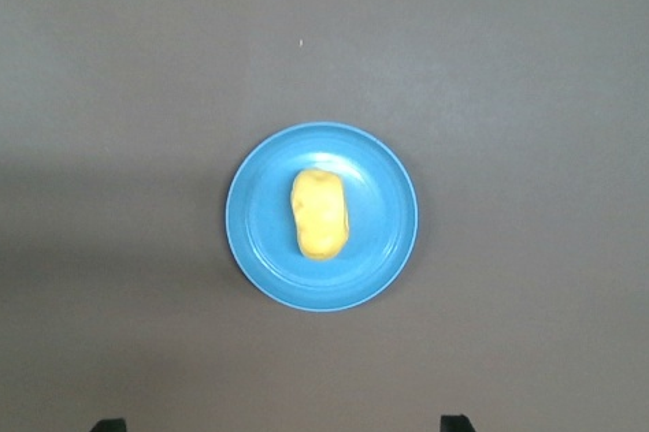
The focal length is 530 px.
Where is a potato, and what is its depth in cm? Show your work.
Position in the image: (319, 213)
Edge pixels: (313, 169), (328, 259)
Span in the image = sqrt((328 - 313)^2 + (259 - 169)^2) = 91 px
Real span ≈ 9.1 cm
Distance = focal length * real span / span in the image = 530 * 9.1 / 91 = 53.0 cm
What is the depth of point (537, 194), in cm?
56.3
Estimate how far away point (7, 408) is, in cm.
61.0
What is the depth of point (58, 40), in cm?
53.4
